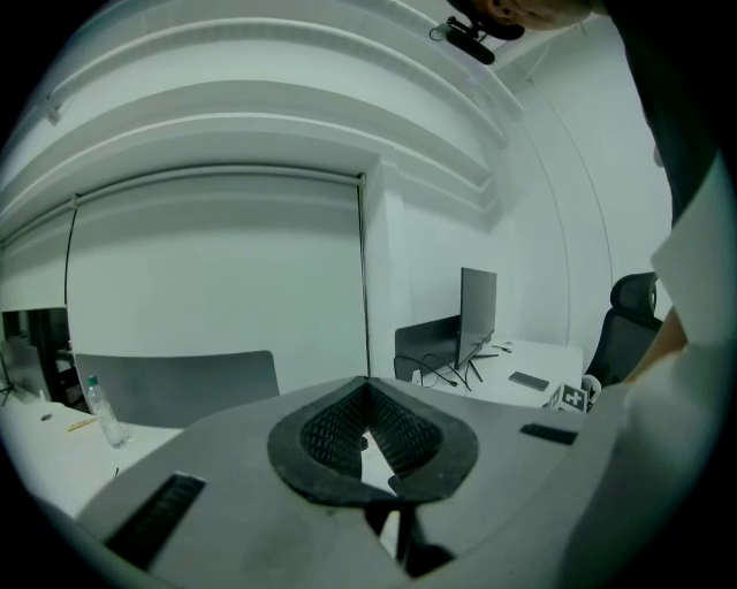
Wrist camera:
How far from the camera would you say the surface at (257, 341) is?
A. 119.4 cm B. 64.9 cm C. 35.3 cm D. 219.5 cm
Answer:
B.
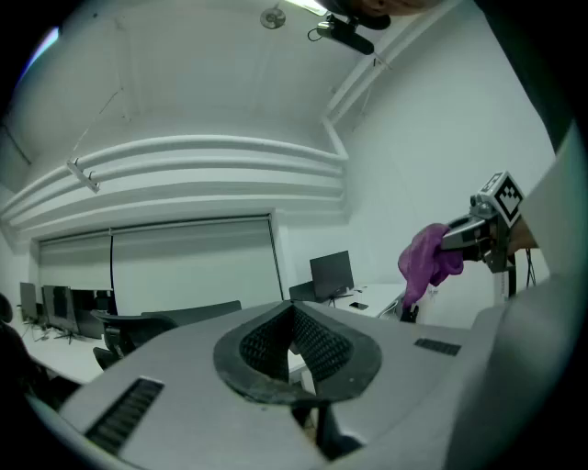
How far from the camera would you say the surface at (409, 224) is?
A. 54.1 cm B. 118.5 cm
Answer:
B.
